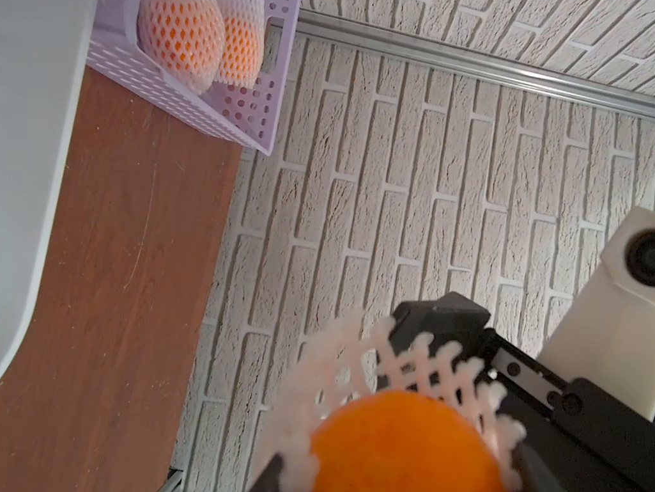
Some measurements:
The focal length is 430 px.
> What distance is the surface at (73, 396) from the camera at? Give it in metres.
~0.406m.
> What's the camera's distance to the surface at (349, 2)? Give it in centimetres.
~69.9cm.
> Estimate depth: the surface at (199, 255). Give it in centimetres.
~62.1cm.
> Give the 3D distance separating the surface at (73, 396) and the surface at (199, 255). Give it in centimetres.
~24.1cm.
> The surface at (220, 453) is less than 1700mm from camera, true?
Yes.
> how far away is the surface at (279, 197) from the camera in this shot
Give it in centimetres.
~74.9cm.
